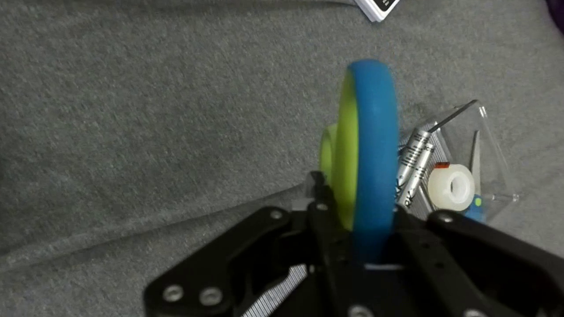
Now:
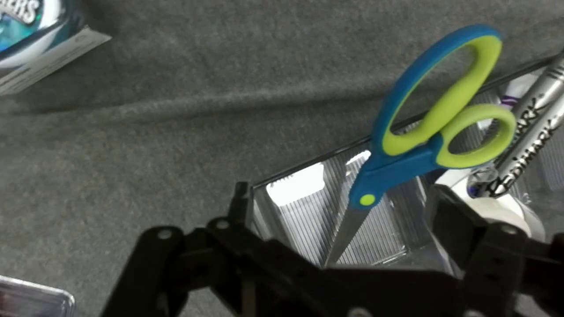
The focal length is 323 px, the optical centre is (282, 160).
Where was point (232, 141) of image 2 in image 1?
[136, 262]
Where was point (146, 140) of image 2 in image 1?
[39, 281]
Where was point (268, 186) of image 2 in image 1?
hidden
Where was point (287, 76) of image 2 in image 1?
[184, 194]
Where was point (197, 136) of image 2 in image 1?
[98, 265]
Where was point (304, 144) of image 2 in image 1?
hidden
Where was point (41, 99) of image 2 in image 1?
out of view
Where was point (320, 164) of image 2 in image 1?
hidden
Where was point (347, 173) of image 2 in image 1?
hidden
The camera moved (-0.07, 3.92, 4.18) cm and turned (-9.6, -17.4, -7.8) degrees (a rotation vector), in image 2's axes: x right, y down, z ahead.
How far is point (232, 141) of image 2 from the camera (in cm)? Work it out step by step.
In image 1: (136, 262)
Lens distortion: small
Without the rotation = (136, 262) rotated by (9.6, 17.4, 7.8) degrees = (238, 187)
Parallax in y = 187 − 141 = 46 px
Pixels from centre = 187 − 160 = 27 px
Depth = (focal length × move down − pixels from centre × move ahead) ÷ parallax = (323 × 3.92 − 27 × 4.18) ÷ 46 = (1266.16 − 112.86) ÷ 46 = 1153.3 ÷ 46 = 25.1 cm
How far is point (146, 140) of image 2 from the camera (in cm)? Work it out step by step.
In image 1: (39, 281)
Lens distortion: small
Without the rotation = (39, 281) rotated by (9.6, 17.4, 7.8) degrees = (165, 187)
Parallax in y = 187 − 140 = 47 px
Pixels from centre = 187 − 160 = 27 px
Depth = (focal length × move down − pixels from centre × move ahead) ÷ parallax = (323 × 3.92 − 27 × 4.18) ÷ 47 = (1266.16 − 112.86) ÷ 47 = 1153.3 ÷ 47 = 24.5 cm
